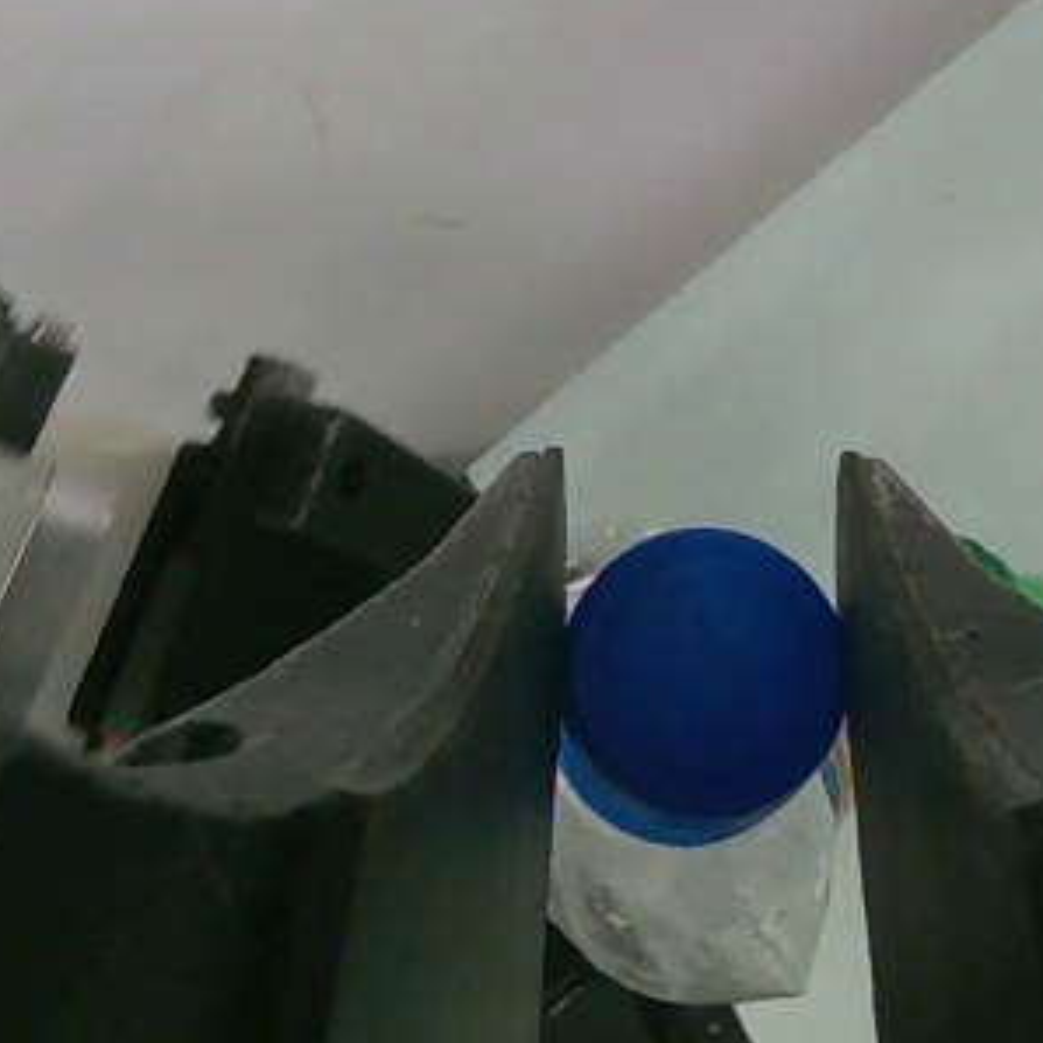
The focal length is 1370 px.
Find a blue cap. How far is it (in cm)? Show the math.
Pixel: (698, 649)
Edge pixels: (703, 530), (703, 838)
Size in the image = 838 - 530 = 308 px
True size ≈ 3.0 cm
Distance = focal length · true size / size in the image = 1370 · 3.0 / 308 = 13.3 cm
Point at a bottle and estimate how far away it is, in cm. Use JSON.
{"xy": [698, 757], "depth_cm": 13.2}
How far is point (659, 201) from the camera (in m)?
0.904
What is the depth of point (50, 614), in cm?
17.8
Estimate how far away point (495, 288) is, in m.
0.883
